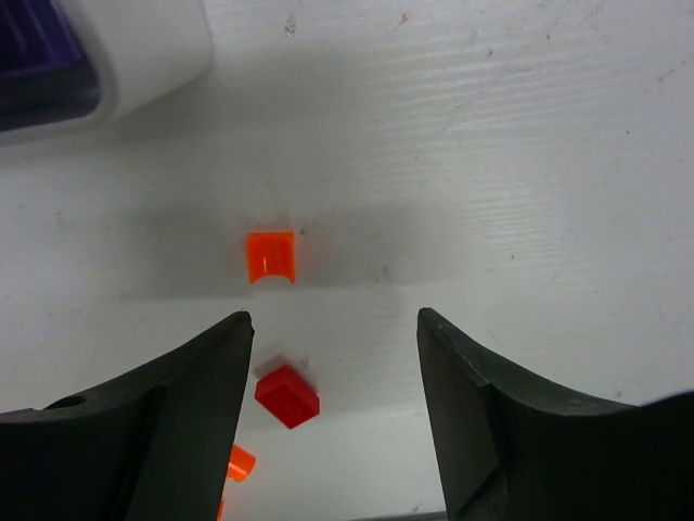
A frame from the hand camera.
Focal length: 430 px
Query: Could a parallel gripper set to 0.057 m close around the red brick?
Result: yes
